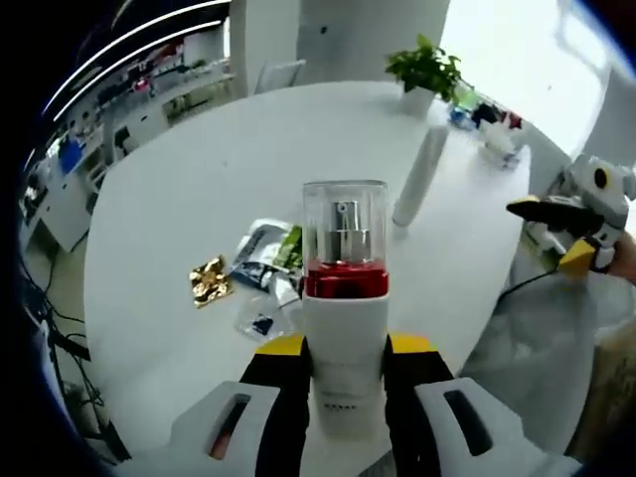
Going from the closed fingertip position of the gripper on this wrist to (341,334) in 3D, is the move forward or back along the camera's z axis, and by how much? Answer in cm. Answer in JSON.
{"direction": "back", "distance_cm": 3.9}

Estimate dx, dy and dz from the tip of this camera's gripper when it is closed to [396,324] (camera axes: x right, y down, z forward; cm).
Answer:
(7.7, 5.3, 12.8)

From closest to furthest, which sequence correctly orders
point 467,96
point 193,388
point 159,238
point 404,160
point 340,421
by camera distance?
point 340,421, point 193,388, point 159,238, point 404,160, point 467,96

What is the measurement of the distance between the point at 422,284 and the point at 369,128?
0.502 metres

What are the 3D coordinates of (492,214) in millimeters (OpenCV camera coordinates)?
(369, -73, 404)

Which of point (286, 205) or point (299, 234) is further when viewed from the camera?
point (286, 205)

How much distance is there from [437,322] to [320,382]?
22.7cm

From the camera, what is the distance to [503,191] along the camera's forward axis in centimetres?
47.9

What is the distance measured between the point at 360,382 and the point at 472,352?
0.822ft

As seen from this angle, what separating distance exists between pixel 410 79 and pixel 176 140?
0.932 meters

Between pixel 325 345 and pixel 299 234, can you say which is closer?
pixel 325 345

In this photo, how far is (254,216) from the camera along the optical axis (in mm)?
334

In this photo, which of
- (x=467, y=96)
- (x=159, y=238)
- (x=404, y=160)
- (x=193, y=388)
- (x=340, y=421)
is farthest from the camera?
(x=467, y=96)

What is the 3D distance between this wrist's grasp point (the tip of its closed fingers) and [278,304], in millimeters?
122

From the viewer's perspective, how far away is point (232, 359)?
8.11 inches

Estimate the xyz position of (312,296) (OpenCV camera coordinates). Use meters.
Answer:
(-0.011, 0.022, 0.088)

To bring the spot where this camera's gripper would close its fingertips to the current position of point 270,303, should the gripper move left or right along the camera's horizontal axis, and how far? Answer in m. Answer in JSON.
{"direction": "left", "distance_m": 0.084}

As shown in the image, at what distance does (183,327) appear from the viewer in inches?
8.48

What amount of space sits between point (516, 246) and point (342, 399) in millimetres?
488

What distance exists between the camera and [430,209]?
1.257ft

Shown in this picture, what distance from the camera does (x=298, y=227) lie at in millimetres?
326

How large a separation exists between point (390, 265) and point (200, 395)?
12.70 inches

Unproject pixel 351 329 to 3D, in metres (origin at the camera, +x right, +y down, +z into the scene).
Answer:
(0.005, 0.036, 0.085)

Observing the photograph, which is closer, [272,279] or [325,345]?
[325,345]

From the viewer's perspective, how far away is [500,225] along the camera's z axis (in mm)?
385

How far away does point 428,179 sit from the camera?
0.794 feet

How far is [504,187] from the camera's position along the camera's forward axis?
49.3 cm
